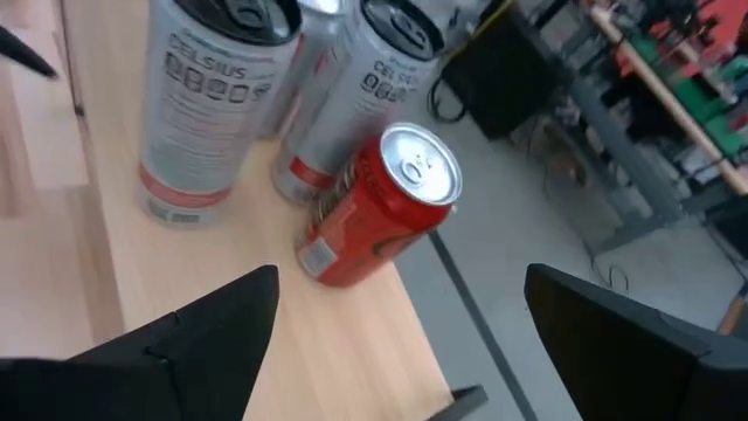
How much reach is still needed along the approach axis to get level with the red can at pixel column 380, row 205, in millimetres? Use a full sentence. The along-axis distance from the fingertips to the red can at pixel column 380, row 205 works out to 93 millimeters.
How far across, left or right, is the red can at pixel column 380, row 205 from the jaws, in millimetres? Use a full sentence. The lateral offset of the red can at pixel column 380, row 205 from the gripper fingertips is 6 millimeters left.
